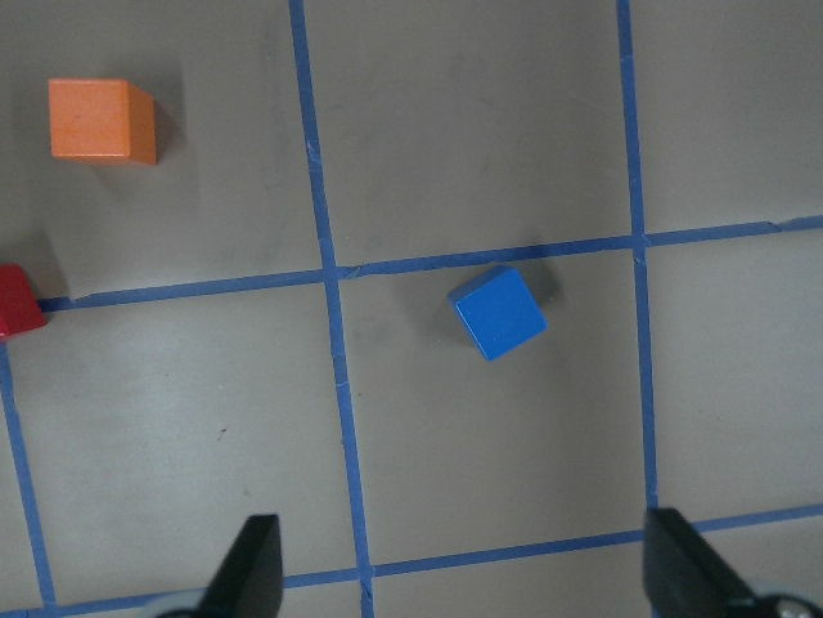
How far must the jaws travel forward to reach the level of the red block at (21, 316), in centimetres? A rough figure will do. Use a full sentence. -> The approach depth from the fingertips to the red block at (21, 316) is about 25 cm.
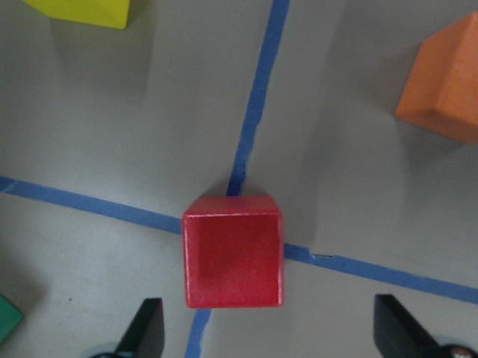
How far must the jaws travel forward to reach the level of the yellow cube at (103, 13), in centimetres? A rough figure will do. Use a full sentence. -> The approach depth from the fingertips to the yellow cube at (103, 13) is about 4 cm.
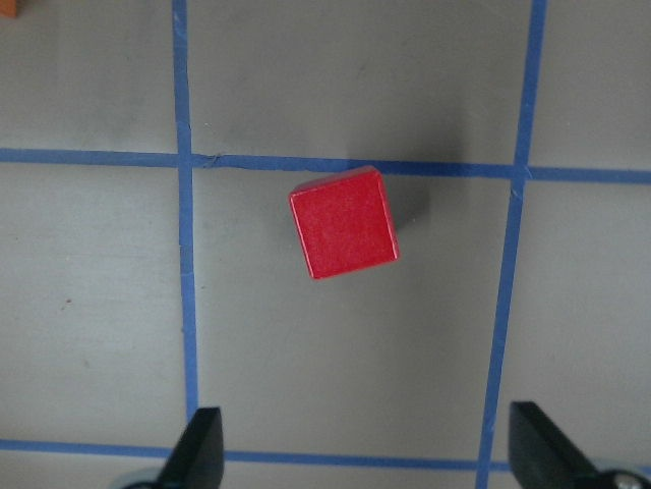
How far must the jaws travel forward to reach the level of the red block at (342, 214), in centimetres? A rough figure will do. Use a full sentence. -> The approach depth from the fingertips to the red block at (342, 214) is about 10 cm.
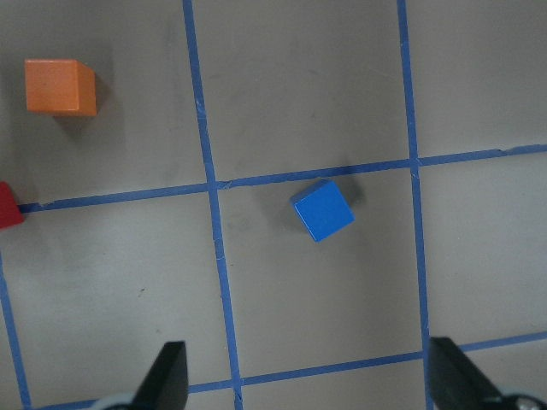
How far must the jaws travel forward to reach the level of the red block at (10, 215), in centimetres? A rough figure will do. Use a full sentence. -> The approach depth from the fingertips to the red block at (10, 215) is about 26 cm.
